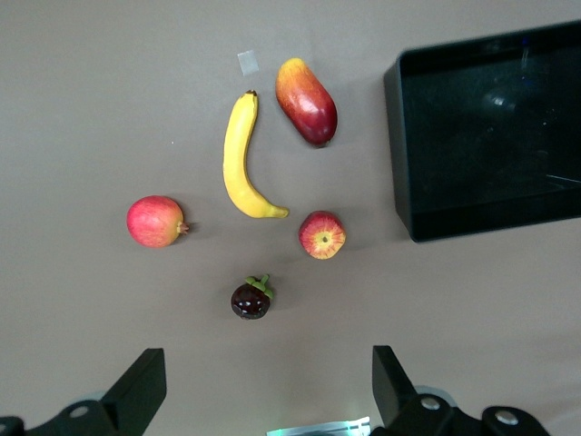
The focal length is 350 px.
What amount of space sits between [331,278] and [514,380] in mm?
393

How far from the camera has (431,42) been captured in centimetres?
49.7

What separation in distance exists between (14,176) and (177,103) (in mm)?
282

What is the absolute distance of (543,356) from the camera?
621mm

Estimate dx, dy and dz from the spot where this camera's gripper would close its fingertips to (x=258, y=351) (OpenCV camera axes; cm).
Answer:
(-5.2, 16.6, 45.6)

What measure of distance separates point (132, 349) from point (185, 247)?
0.219m

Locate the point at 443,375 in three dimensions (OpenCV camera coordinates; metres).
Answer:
(0.271, 0.277, 0.630)

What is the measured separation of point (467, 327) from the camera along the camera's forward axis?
0.606m

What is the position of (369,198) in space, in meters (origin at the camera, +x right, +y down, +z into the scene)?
(0.120, -0.037, 0.551)

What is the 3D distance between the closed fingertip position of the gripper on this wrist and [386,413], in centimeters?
5.8

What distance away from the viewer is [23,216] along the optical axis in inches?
21.89

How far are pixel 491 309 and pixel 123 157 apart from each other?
2.139ft

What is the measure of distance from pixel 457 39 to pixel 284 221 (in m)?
0.364

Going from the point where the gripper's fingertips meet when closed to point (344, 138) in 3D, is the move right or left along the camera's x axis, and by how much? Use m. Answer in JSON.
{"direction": "right", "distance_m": 0.087}

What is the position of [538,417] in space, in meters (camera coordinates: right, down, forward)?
(0.460, 0.366, 0.655)

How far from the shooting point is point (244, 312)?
54.4 centimetres

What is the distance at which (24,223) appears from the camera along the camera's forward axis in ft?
1.834

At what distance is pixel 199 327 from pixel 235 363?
9.4cm

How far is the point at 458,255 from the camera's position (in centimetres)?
57.4

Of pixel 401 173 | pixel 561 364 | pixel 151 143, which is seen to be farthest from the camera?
pixel 561 364

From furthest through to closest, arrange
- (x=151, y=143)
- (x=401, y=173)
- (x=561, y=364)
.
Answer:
1. (x=561, y=364)
2. (x=151, y=143)
3. (x=401, y=173)

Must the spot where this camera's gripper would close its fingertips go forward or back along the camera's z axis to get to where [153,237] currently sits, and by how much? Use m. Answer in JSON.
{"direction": "forward", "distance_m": 0.334}

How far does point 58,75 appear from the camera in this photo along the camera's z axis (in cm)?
50.5

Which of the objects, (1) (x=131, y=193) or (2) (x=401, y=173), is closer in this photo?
(2) (x=401, y=173)

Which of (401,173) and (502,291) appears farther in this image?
(502,291)

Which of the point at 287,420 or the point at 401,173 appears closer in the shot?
the point at 401,173

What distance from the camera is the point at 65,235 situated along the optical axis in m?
0.565
